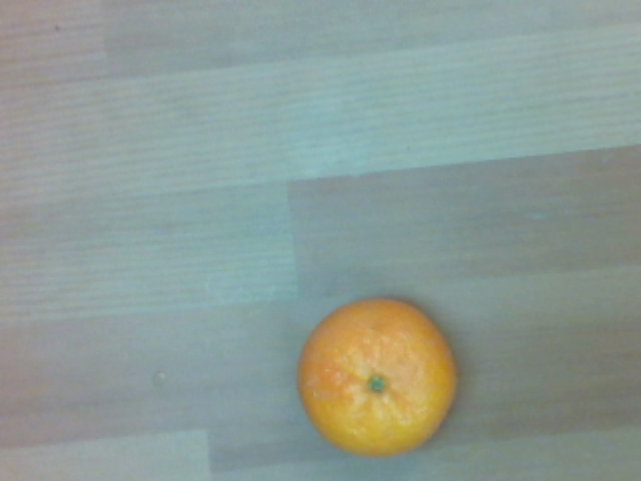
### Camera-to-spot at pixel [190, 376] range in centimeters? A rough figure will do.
Approx. 44 centimetres.

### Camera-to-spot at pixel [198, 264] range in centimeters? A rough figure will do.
Approx. 45 centimetres.

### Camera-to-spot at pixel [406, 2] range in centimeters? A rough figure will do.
Approx. 44 centimetres.

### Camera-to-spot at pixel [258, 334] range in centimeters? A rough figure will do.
Approx. 44 centimetres.

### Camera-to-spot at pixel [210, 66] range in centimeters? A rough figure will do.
Approx. 45 centimetres.

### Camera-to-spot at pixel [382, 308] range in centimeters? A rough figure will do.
Approx. 42 centimetres.

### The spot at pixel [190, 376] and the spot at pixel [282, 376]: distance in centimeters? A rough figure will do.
Approx. 3 centimetres.

